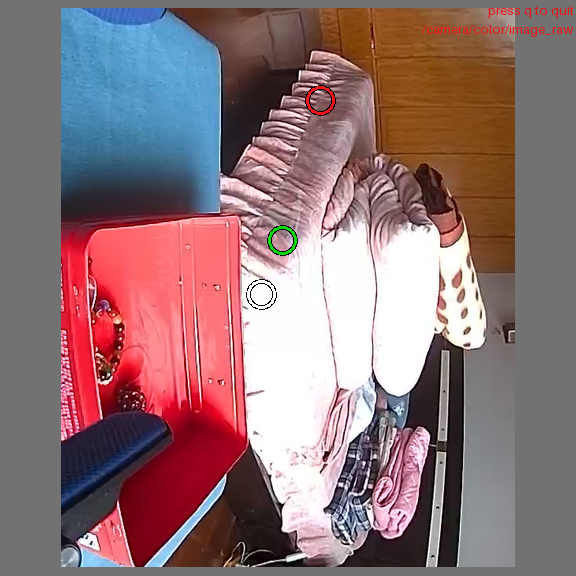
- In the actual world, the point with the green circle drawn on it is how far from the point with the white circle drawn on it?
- 0.14 metres.
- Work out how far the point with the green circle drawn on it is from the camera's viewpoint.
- 1.14 metres.
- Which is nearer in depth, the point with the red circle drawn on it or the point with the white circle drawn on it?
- The point with the white circle drawn on it.
